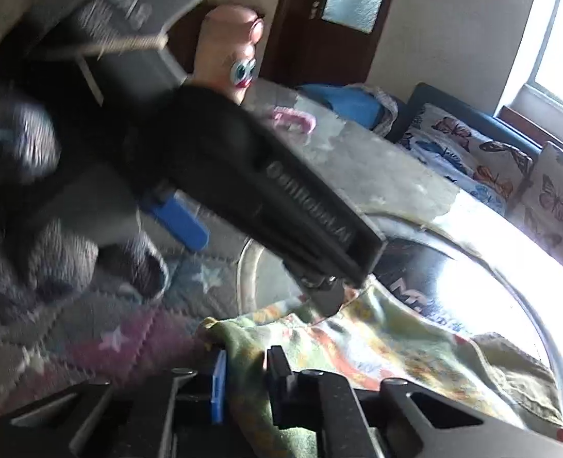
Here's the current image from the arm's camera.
Operator: Between the spot at pixel <275, 274> and the spot at pixel <256, 27>, which is nearer the lens?
Robot: spot at pixel <275, 274>
Operator: The spot at pixel <129, 249> or the spot at pixel <282, 64>, farther from camera?
Robot: spot at pixel <282, 64>
Operator: Which is closer to the camera if you compare the spot at pixel <421, 54> and the spot at pixel <364, 365>?
Robot: spot at pixel <364, 365>
